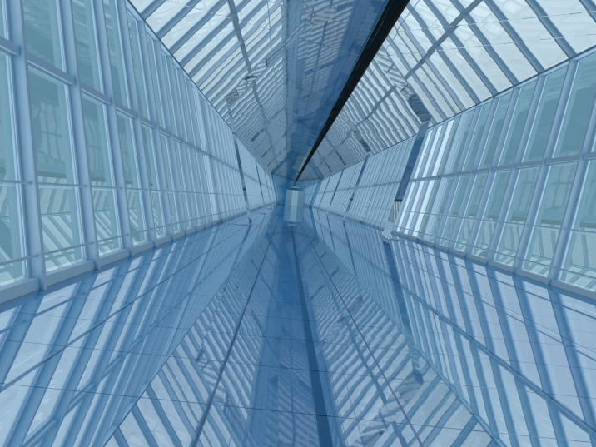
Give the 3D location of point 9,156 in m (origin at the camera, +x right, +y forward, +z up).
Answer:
(-10.72, 26.94, 2.35)

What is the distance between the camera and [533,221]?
50.1ft

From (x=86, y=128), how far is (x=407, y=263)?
1338 cm

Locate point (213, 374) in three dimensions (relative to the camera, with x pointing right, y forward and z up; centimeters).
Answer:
(-49, 467, -83)

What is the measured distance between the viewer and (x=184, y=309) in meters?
6.90

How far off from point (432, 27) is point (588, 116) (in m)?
24.9

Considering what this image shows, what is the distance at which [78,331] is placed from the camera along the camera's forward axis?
549cm

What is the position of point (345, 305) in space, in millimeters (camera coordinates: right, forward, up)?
(492, 8141, -803)

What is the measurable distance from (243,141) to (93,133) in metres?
21.3

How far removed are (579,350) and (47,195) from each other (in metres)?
20.8

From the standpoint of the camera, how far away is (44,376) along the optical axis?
4.26 m

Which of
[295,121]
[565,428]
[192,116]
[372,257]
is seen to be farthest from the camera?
[295,121]

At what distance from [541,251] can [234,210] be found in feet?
41.8

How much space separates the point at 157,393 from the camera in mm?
4170

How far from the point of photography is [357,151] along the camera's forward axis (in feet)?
147

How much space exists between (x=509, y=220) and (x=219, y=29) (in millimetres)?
20660

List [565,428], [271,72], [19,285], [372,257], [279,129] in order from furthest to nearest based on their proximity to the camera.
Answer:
[279,129]
[271,72]
[372,257]
[19,285]
[565,428]

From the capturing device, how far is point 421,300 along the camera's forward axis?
931 cm

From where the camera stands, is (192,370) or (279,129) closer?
(192,370)

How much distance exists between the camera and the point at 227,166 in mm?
25655

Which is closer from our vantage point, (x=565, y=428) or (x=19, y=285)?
(x=565, y=428)

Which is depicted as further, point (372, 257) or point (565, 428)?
point (372, 257)

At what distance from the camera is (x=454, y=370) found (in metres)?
5.47
